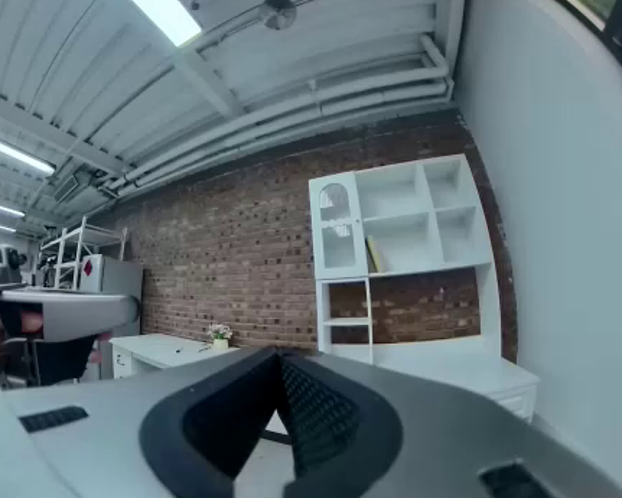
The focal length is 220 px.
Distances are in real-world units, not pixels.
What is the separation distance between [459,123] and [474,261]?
1.197m

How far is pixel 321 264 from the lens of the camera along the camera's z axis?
1297 millimetres

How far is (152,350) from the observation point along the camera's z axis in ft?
4.459

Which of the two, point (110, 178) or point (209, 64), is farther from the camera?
point (110, 178)

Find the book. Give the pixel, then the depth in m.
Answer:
[375, 254], 1.268 m

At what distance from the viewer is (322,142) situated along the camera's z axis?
182.0cm

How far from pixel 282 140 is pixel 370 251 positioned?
1.370m

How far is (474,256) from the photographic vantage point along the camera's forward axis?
3.930 ft

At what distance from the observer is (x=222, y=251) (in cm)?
189.5

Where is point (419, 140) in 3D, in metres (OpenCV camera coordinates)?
(0.888, -0.848, 1.580)

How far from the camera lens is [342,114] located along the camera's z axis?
1.619 m

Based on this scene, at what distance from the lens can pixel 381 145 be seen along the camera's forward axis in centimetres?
165.8

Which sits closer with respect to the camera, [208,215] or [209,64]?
[209,64]

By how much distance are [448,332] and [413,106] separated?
1.684 meters

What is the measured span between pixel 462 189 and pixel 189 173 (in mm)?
2655

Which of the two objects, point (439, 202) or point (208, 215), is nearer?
point (439, 202)

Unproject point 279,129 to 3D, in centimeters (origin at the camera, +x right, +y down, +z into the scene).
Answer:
(-25.7, -105.6, 174.4)

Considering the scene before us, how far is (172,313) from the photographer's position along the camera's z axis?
194.3 cm
